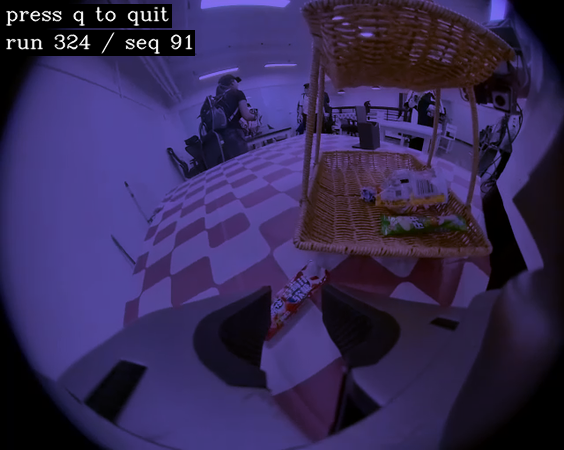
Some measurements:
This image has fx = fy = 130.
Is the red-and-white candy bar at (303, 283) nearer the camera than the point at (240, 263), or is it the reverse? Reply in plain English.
Pretty sure it's the red-and-white candy bar at (303, 283).
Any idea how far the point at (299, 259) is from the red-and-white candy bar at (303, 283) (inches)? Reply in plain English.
Roughly 1.5 inches in a straight line.
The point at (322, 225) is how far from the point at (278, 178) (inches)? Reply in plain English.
I get 9.7 inches.
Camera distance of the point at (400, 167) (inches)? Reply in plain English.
Close to 8.9 inches.
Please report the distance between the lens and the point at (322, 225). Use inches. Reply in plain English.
I'd say 6.1 inches.
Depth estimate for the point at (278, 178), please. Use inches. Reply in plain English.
Estimated at 14.0 inches.
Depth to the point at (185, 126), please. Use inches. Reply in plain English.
110.4 inches, roughly.
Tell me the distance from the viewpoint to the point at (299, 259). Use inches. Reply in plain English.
The point at (299, 259) sits about 6.4 inches away.
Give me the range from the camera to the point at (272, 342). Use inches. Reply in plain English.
3.9 inches or so.
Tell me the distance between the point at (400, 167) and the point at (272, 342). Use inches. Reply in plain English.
~14.4 inches
